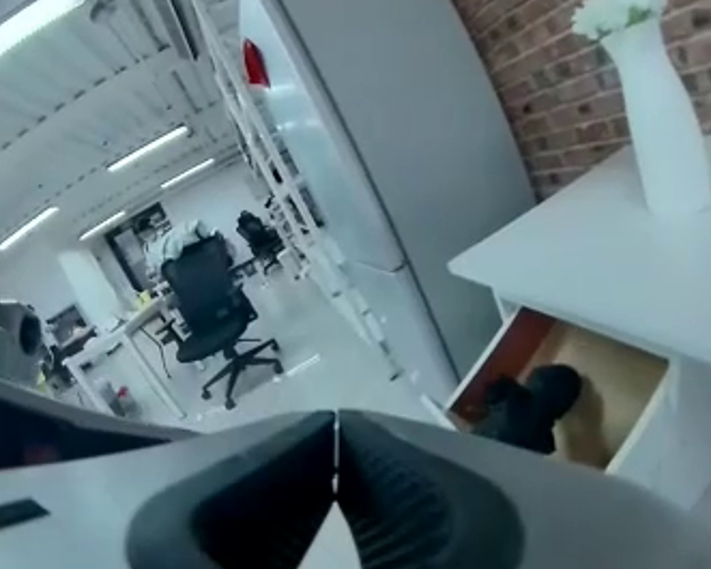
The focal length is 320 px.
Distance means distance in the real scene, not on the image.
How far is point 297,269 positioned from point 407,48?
3.376 meters

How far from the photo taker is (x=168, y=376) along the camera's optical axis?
114.73 inches

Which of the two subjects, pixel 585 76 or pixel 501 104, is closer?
pixel 585 76

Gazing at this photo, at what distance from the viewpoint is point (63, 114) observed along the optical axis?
2156 mm

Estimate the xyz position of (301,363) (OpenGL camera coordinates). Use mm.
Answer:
(-358, -541, -2159)

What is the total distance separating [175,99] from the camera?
3384 mm

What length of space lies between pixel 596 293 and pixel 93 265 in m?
5.201

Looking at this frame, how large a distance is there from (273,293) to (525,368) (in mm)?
3716

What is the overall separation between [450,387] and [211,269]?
5.875 ft

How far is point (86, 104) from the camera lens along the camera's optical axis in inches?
87.40

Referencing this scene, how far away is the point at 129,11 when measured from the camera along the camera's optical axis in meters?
1.597

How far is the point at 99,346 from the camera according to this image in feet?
5.841

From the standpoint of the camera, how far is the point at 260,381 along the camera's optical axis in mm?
2205

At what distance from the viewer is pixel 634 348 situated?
0.423m

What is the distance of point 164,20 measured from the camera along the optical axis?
1.679 m

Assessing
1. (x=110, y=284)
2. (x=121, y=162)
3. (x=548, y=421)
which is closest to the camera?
(x=548, y=421)

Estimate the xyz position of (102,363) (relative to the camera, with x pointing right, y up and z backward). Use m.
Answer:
(-3.816, -1.300, -4.123)

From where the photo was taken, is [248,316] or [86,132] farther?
[86,132]

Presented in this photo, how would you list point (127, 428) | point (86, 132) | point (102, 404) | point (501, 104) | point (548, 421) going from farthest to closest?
point (86, 132) > point (102, 404) > point (501, 104) > point (548, 421) > point (127, 428)

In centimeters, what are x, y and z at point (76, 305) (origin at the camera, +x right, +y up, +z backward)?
(-397.5, -40.4, -375.7)

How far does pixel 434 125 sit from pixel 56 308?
5.435 metres

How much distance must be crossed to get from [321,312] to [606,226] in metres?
2.459

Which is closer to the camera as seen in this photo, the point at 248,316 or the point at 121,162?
the point at 248,316
